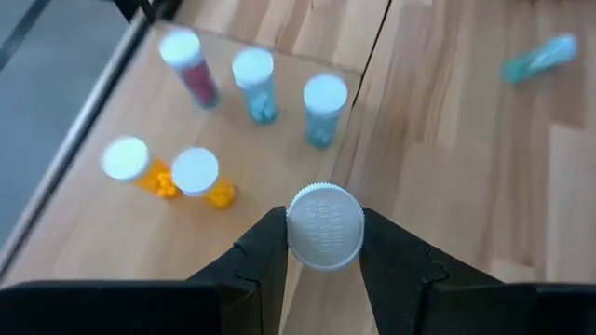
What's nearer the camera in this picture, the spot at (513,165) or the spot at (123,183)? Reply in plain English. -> Of the spot at (513,165) and the spot at (123,183), nearest the camera position is the spot at (123,183).
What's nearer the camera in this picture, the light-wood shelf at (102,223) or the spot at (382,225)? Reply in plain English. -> Of the light-wood shelf at (102,223) and the spot at (382,225), nearest the camera position is the spot at (382,225).
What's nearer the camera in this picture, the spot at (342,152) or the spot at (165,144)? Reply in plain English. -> Of the spot at (342,152) and the spot at (165,144), nearest the camera position is the spot at (165,144).
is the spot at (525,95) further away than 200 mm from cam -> Yes
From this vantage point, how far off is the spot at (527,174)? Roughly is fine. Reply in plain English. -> Judging by eye, the spot at (527,174) is 274 mm from the camera.
